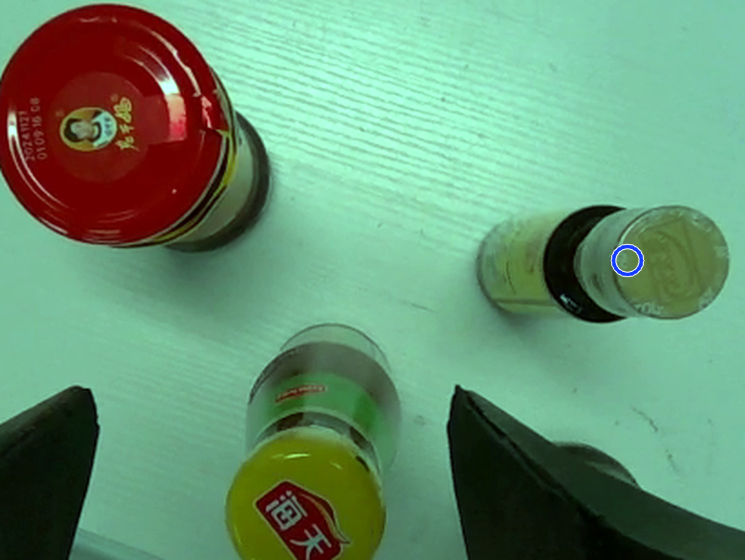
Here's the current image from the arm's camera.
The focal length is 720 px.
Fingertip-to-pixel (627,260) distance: 0.093 meters.
